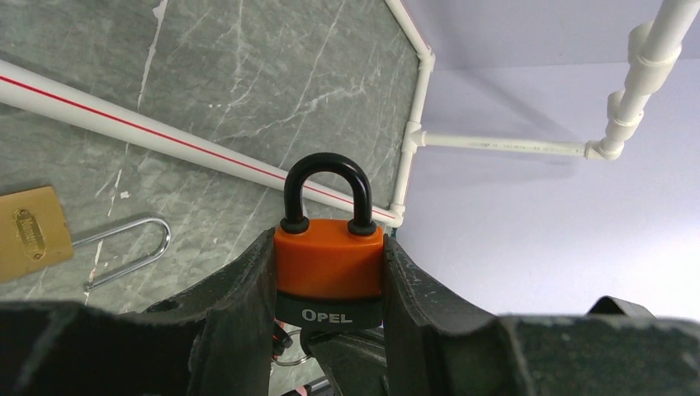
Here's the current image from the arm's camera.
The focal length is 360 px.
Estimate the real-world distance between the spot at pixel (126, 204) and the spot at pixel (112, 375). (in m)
0.315 m
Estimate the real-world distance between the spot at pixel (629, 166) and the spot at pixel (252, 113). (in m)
0.693 m
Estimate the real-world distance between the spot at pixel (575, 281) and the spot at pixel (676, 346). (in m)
0.769 m
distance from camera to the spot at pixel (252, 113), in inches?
16.3 in
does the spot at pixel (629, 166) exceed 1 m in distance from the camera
no
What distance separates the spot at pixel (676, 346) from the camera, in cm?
3.2 cm
